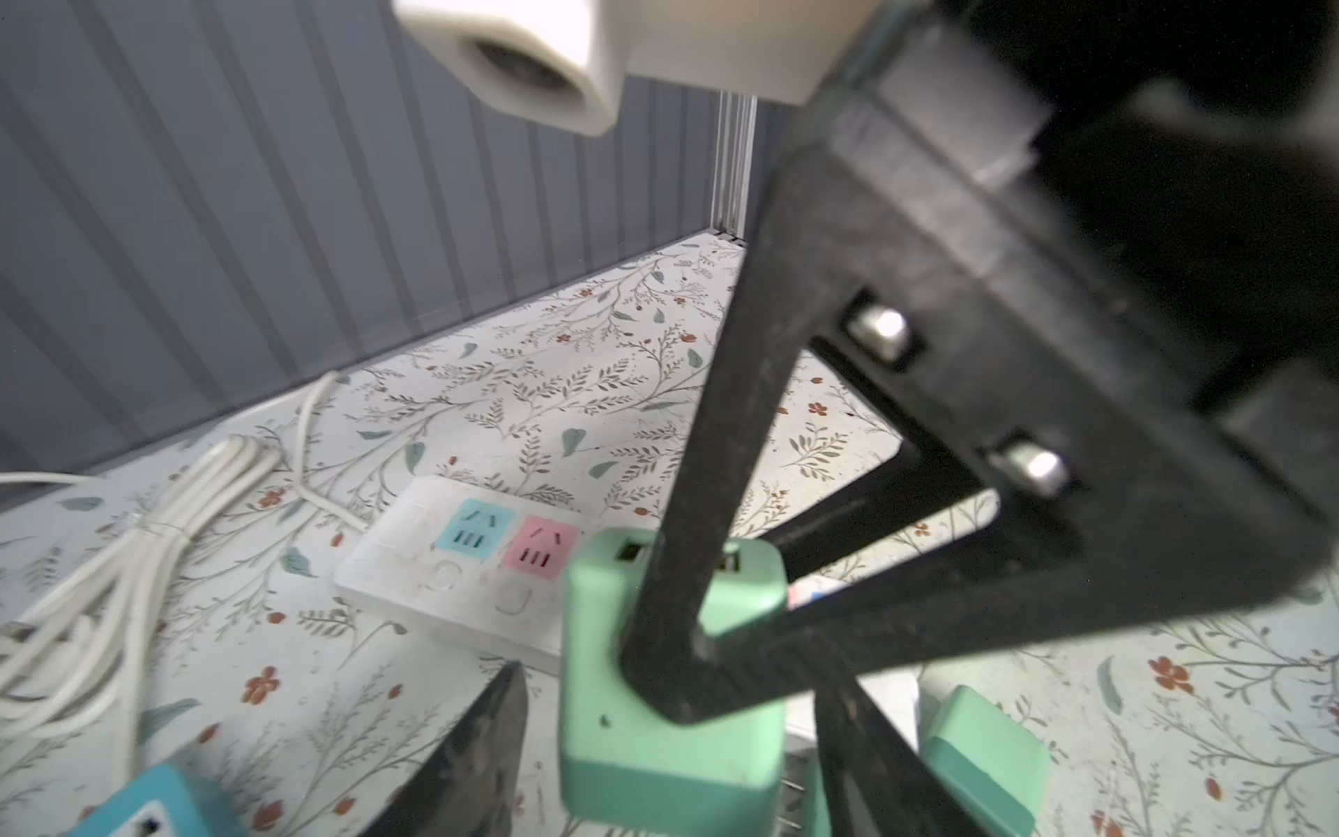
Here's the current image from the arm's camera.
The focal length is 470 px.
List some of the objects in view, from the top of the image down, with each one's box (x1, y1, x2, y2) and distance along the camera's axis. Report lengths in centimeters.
1. white power strip: [333, 476, 918, 748], 25.5 cm
2. green plastic block: [559, 529, 787, 837], 8.1 cm
3. green plastic block: [921, 686, 1051, 837], 19.8 cm
4. blue box: [68, 763, 248, 837], 18.2 cm

